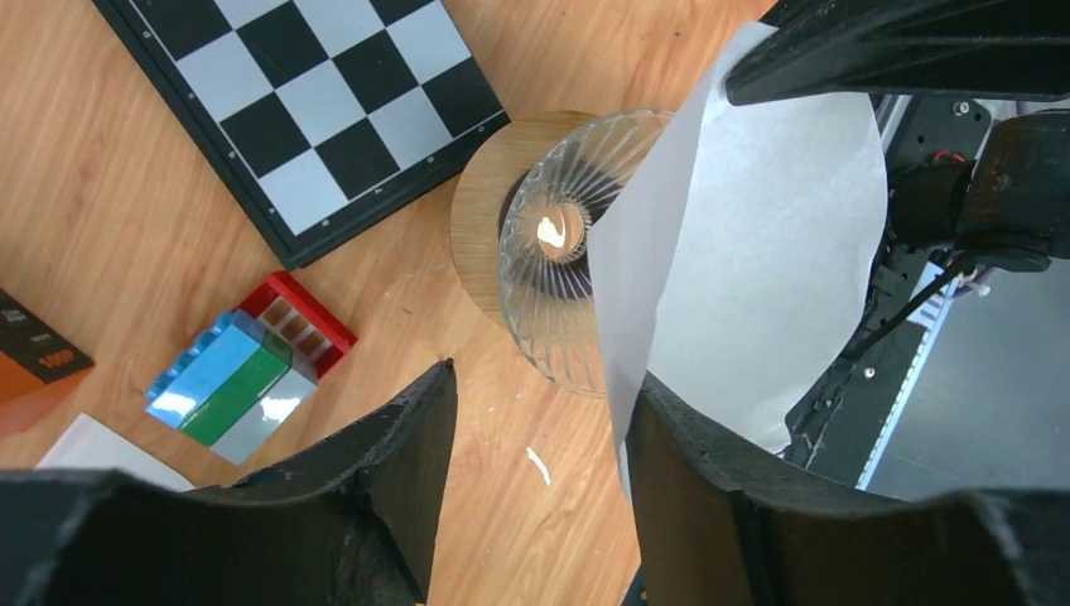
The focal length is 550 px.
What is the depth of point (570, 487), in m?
0.406
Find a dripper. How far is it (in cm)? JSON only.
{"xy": [562, 270], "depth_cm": 22.9}
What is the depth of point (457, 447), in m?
0.384
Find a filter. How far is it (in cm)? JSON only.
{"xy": [758, 251], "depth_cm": 15.8}
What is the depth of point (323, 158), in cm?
30.9
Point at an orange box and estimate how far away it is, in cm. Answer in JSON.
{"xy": [32, 354], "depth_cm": 29.5}
